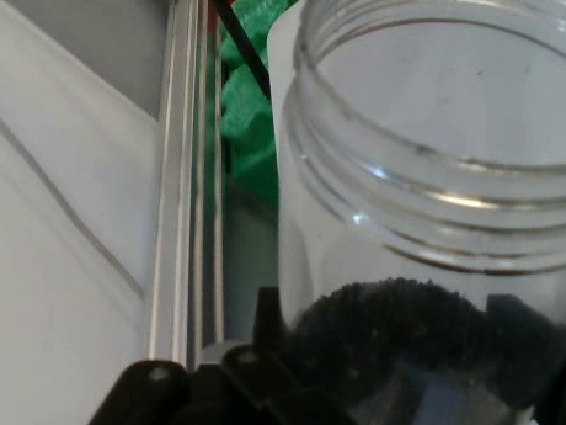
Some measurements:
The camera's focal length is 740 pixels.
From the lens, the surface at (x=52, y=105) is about 80.0 cm away.
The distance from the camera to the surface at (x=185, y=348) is 64.5 cm.
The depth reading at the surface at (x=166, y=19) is 109.0 cm.
